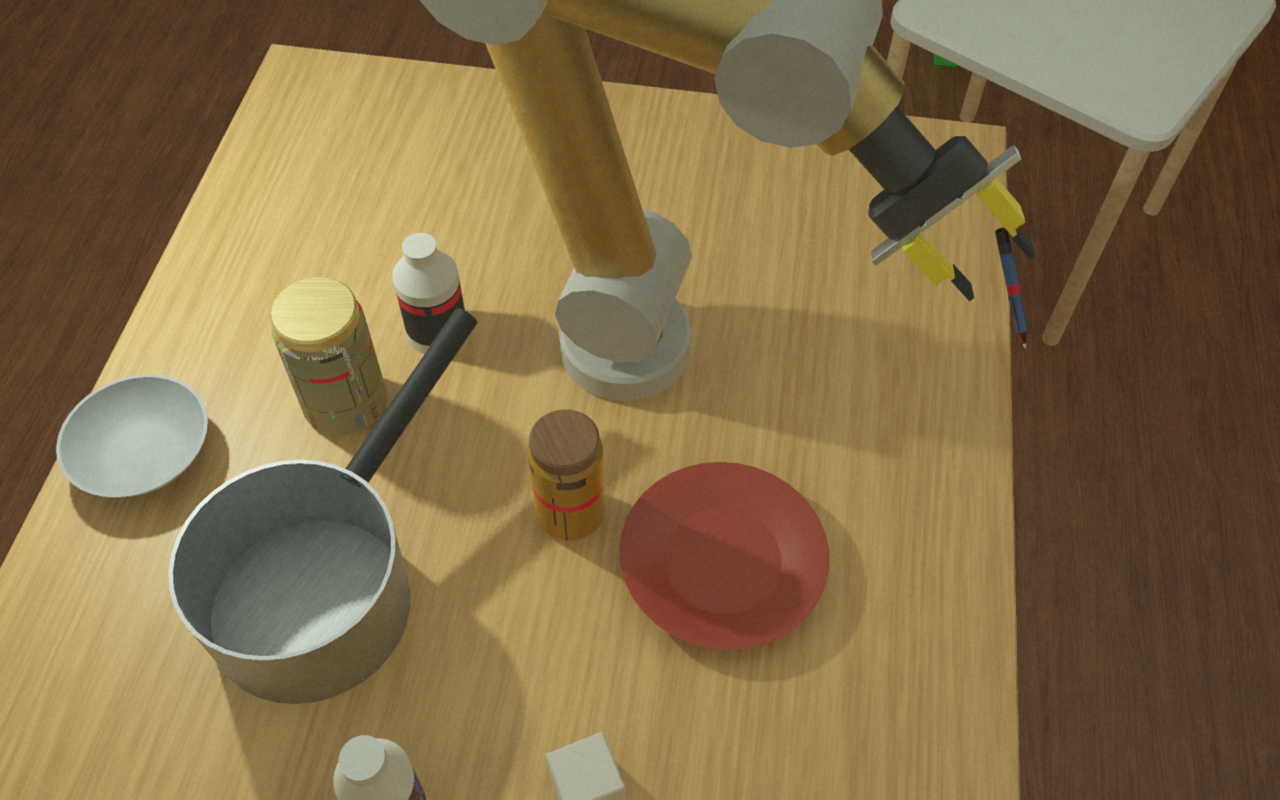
Let me check the distance from the pen at (x=1012, y=283) to the jar at (x=328, y=355). Give it in centimeters. No need to be exact. Answer: 55 cm
Camera distance of the bottle at (x=375, y=772), in centimeters? No need to be exact. Answer: 78 cm
camera to the jar at (x=328, y=355) distance pls
Give it in centimeters. No need to be exact. Answer: 99 cm
From the camera, how far is the bowl at (x=132, y=436), in centimeters? No need to be exact. Answer: 108 cm
the camera and the pen at (x=1012, y=283) more than 200 cm apart? Return a boolean. Answer: false
which of the spot at (x=65, y=65) and the spot at (x=266, y=358) does the camera see from farther away Answer: the spot at (x=65, y=65)
Judging from the image, how far is the bottle at (x=375, y=772) from the spot at (x=266, y=358), in centimeters? No need to be exact. Answer: 49 cm
Depth reading at the spot at (x=302, y=359), in centimeters? No need to be exact. Answer: 98 cm
